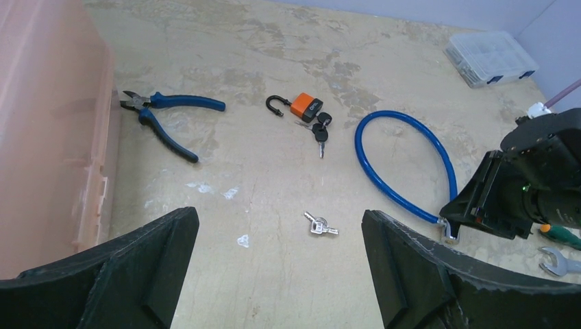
<question>How far are the orange padlock located at (306,106) and the spot at pixel (478,265) from each other? (in meters)</question>
<answer>0.438</answer>
<question>depth of the orange padlock located at (306,106)
(in meters)</question>
<answer>0.497</answer>
<question>I'd like the distance from the camera to the spot at pixel (296,161). (in meters)</question>
<answer>0.468</answer>
<question>Give me the direct distance from the spot at pixel (330,40) to the spot at pixel (17,123). (in meters)</question>
<answer>0.567</answer>
